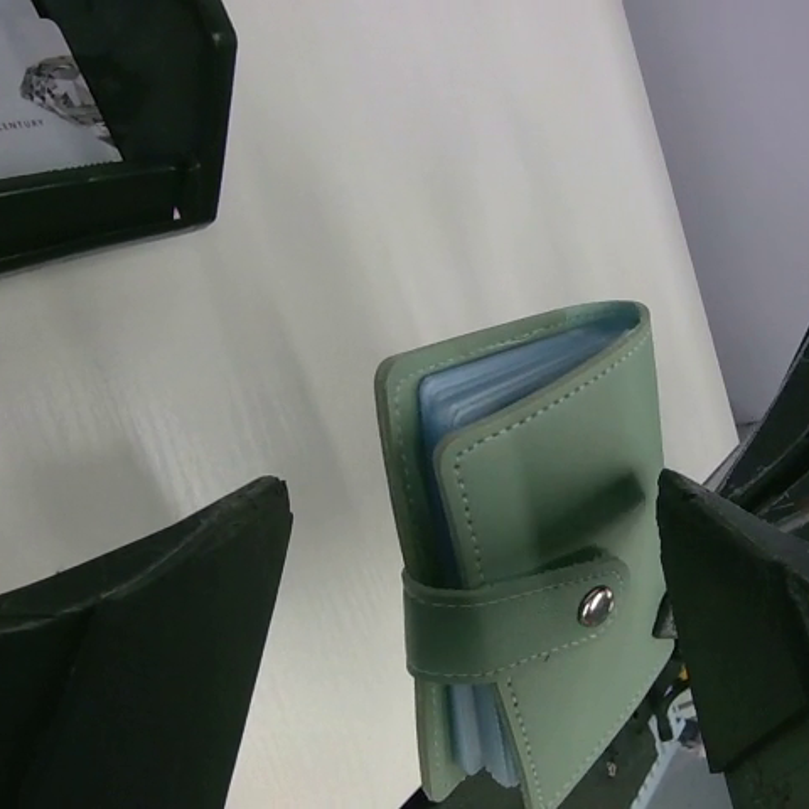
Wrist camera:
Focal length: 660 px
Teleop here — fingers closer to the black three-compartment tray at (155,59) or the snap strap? snap strap
